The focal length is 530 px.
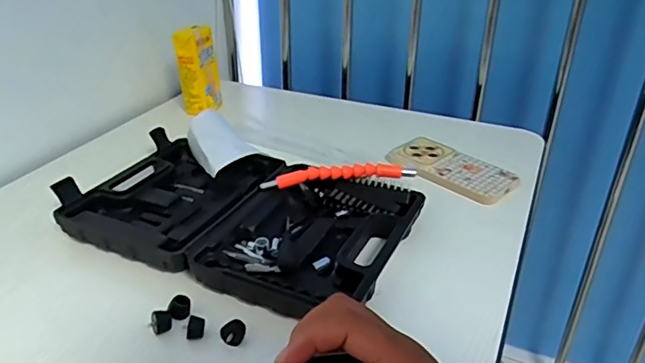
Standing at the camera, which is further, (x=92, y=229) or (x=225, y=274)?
(x=92, y=229)

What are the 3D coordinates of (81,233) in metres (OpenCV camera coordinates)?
(-0.244, 0.053, 0.535)

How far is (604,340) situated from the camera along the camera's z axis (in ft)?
3.77

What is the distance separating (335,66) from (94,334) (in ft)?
2.40

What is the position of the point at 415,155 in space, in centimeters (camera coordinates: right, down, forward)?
(12.3, -3.5, 70.3)

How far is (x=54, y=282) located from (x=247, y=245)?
18.5 centimetres

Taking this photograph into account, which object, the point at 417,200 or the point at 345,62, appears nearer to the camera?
the point at 417,200

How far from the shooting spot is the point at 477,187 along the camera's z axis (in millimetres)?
633

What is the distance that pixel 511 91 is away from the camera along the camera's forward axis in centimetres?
115.7

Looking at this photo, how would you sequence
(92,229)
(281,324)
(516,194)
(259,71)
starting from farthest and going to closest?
(259,71) > (516,194) > (92,229) > (281,324)

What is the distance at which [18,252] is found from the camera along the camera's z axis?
0.56 meters

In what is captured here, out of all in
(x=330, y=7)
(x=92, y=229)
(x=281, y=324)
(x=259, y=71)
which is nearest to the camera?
(x=281, y=324)

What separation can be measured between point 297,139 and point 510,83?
18.73 inches

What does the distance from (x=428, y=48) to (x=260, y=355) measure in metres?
0.79

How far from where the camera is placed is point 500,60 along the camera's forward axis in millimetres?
1089

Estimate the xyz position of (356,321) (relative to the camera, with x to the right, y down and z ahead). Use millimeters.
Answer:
(17, 70, 266)

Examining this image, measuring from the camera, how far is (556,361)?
1178 millimetres

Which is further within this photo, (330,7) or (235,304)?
(330,7)

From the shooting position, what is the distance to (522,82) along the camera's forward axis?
1.14 meters

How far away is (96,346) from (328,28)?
755mm

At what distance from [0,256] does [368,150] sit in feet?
2.14

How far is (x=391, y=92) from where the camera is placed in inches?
39.51

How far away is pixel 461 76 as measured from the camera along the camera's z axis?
1.06 m
